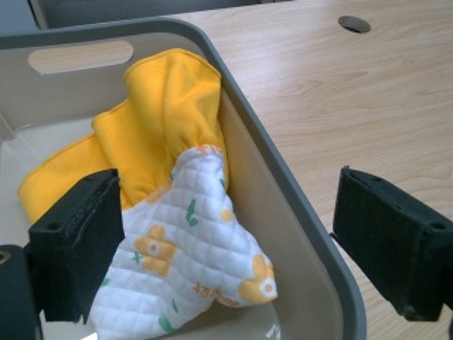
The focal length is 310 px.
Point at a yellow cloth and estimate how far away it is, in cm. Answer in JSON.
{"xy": [162, 123], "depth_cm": 18.8}
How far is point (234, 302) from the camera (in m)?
0.155
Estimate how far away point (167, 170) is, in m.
0.196
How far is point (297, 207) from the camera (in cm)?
16.3
